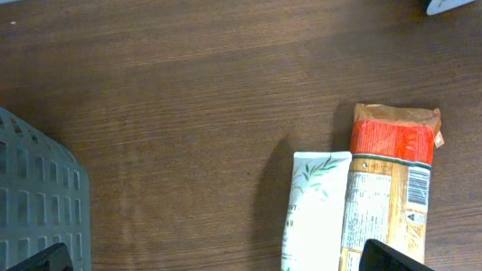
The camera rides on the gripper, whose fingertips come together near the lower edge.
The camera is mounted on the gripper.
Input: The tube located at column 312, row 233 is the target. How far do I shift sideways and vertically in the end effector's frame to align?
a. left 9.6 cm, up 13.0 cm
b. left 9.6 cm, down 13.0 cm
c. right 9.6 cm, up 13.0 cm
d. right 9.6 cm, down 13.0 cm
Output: d
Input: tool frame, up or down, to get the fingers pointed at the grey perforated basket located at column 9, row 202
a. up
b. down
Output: b
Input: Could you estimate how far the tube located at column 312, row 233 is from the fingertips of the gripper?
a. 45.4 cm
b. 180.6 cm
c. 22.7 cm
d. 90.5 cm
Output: c
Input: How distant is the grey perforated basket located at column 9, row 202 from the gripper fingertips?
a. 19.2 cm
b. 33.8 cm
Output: a
